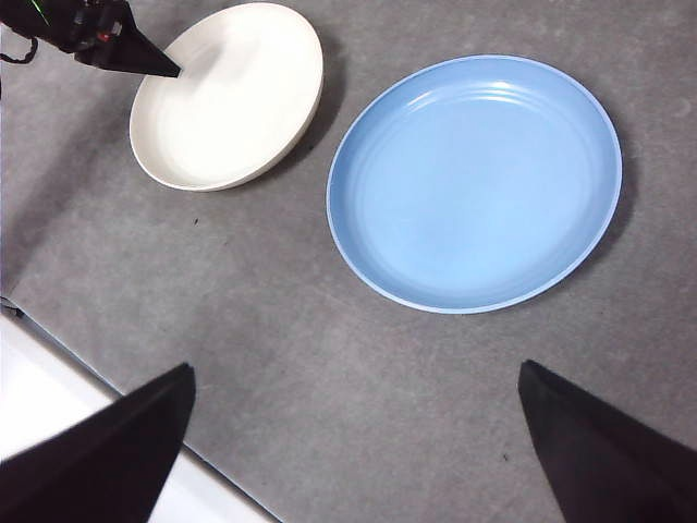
(1) in the cam frame, jaws up or down toward the white plate near <223, 93>
Solution: up
(2) How far off is the blue plate near <475, 180> from the hand's fingertips? Give it in inches.
Solution: 10.5
(3) By how much, and which way, is the white plate near <223, 93> off to the side of the gripper? Give it in inches.
Solution: 5.0 left
(4) How far must I push the gripper forward so the fingertips line up with the white plate near <223, 93>? Give it in inches.
Solution: 15.5
